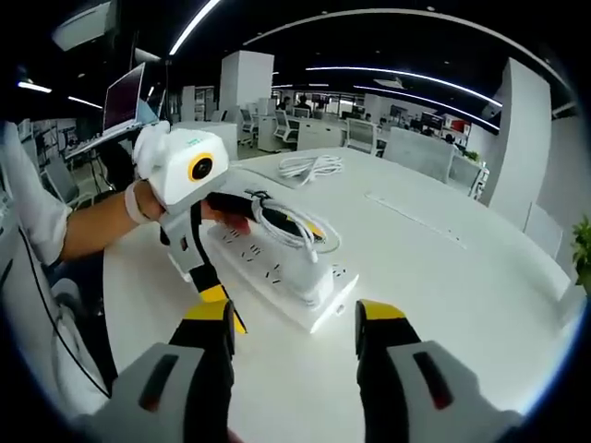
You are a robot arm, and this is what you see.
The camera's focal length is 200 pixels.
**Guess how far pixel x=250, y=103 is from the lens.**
395.7 cm

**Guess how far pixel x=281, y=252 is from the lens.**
23.7 cm

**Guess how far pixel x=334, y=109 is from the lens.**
458.3 cm

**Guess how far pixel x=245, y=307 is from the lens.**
19.4 cm

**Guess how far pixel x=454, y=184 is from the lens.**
150.9 cm

